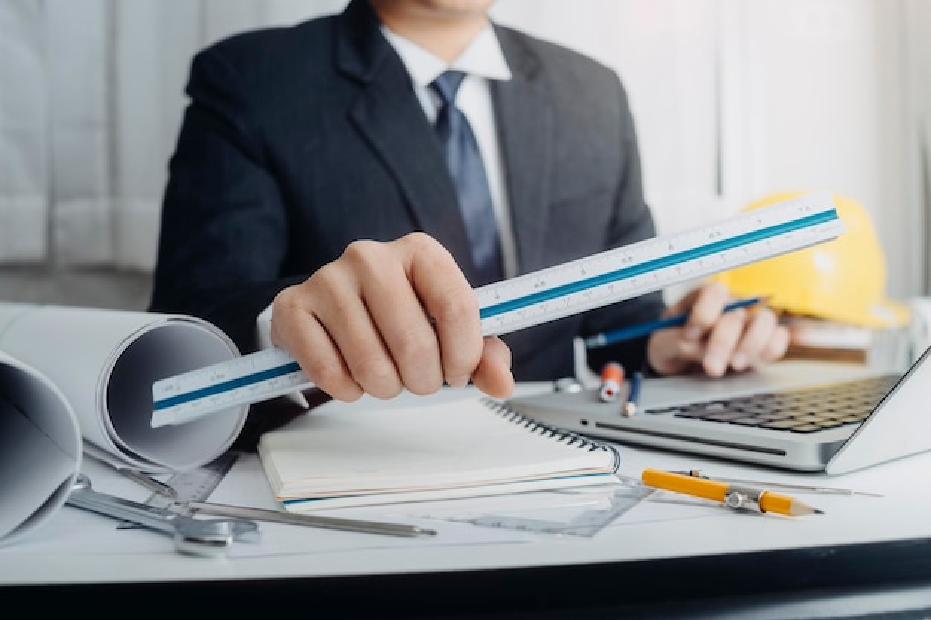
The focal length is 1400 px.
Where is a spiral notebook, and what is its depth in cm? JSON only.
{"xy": [424, 457], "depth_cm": 66.9}
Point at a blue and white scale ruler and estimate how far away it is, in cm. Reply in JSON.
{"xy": [539, 299], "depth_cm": 65.8}
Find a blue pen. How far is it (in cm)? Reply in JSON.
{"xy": [655, 326], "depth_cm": 96.8}
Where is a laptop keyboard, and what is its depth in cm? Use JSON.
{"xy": [794, 405], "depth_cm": 76.2}
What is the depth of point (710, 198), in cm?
156.0
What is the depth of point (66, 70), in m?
1.336
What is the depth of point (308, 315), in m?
0.653
